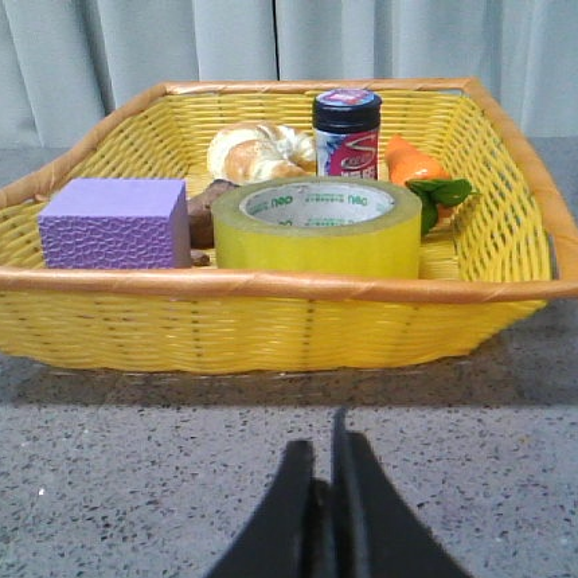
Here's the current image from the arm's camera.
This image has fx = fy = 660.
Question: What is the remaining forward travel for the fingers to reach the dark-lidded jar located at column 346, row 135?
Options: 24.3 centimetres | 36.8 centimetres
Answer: 36.8 centimetres

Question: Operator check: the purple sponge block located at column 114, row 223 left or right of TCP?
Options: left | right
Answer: left

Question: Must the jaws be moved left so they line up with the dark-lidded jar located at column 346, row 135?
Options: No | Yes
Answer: No

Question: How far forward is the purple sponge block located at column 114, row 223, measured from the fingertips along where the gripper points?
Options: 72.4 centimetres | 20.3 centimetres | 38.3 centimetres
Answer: 20.3 centimetres

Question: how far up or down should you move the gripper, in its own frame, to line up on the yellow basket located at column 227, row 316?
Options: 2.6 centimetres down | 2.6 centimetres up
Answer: 2.6 centimetres down

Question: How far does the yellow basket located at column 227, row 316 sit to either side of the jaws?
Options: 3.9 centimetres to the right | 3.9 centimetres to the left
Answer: 3.9 centimetres to the left

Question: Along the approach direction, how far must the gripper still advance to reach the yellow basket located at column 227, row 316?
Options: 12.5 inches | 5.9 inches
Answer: 5.9 inches

